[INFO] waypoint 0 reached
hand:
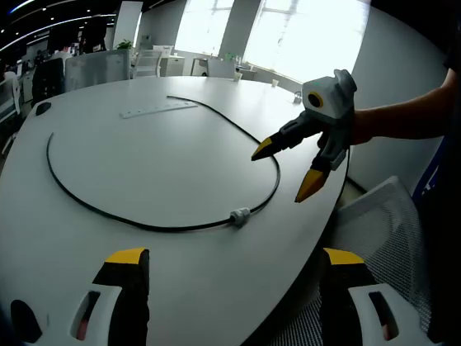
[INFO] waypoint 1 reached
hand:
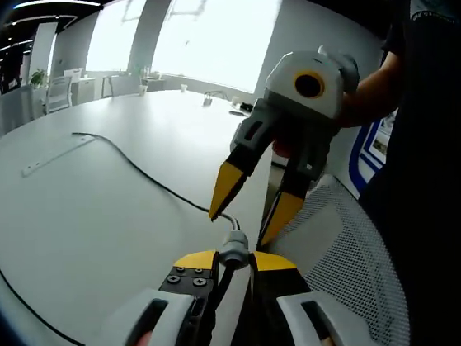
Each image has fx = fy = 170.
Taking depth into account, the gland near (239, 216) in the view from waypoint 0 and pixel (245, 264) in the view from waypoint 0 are 0.075 meters apart.
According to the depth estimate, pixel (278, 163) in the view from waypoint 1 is 2.470 meters from the camera.
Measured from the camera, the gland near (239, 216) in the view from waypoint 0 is 0.261 meters away.
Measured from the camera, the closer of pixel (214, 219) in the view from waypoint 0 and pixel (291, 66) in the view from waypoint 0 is pixel (214, 219) in the view from waypoint 0.
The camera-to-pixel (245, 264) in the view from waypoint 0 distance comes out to 0.215 meters.
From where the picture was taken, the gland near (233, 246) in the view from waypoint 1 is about 0.113 meters away.
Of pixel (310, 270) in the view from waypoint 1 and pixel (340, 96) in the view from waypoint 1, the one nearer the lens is pixel (340, 96) in the view from waypoint 1.
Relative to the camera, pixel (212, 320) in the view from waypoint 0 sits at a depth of 0.145 meters.
